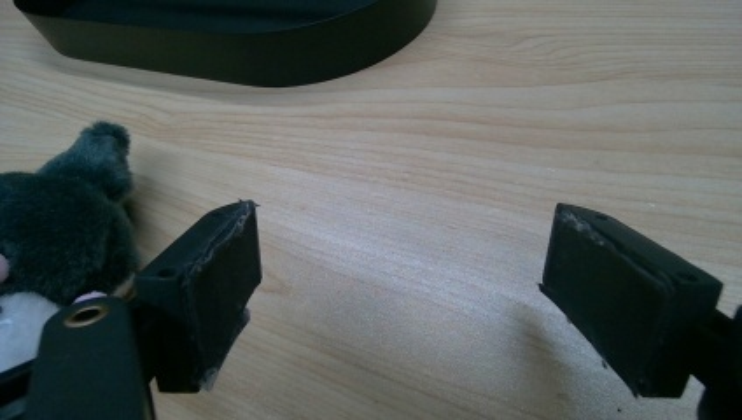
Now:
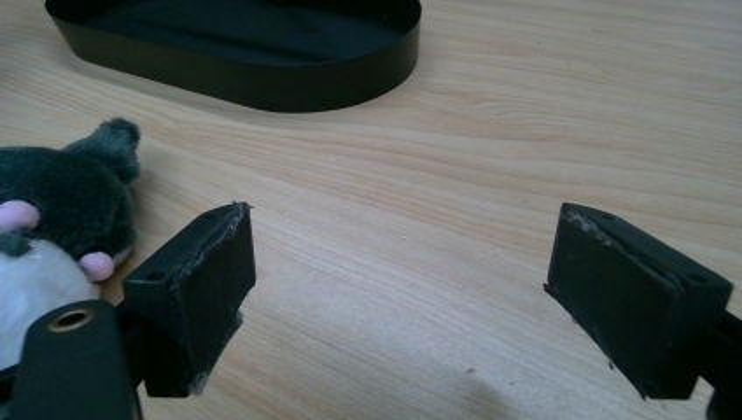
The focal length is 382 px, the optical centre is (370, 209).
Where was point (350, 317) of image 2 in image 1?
[399, 335]
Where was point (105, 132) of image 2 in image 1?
[86, 141]
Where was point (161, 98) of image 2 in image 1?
[153, 89]
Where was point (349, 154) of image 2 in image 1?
[371, 128]
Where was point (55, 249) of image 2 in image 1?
[34, 302]
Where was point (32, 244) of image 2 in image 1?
[1, 302]
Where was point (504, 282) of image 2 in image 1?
hidden
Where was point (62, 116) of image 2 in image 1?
[50, 124]
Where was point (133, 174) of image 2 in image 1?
[125, 187]
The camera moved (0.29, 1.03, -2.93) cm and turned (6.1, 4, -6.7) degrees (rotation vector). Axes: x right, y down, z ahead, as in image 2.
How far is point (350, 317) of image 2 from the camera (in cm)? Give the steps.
Same point in image 1: (399, 335)
Lens distortion: small
Corrected for the turn = (399, 335) rotated by (-6.1, -4, 6.7) degrees = (355, 383)
Disparity in y = 383 − 317 = 66 px
Pixels from centre = 383 − 209 = 174 px
Depth = (focal length × move down − pixels from centre × move ahead) ÷ disparity = (382 × 1.03 − 174 × (-2.93)) ÷ 66 = (393.46 − (-509.82)) ÷ 66 = 903.28 ÷ 66 = 13.7 cm
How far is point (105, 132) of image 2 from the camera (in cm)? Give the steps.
Same point in image 1: (86, 141)
Lens distortion: small
Corrected for the turn = (86, 141) rotated by (-6.1, -4, 6.7) degrees = (56, 144)
Disparity in x = 56 − 105 = -49 px
Pixels from centre = 56 − 370 = -314 px
Depth = (focal length × move right − pixels from centre × move ahead) ÷ disparity = (382 × 0.29 − (-314) × (-2.93)) ÷ (-49) = (110.78 − 920.02) ÷ (-49) = -809.24 ÷ (-49) = 16.5 cm
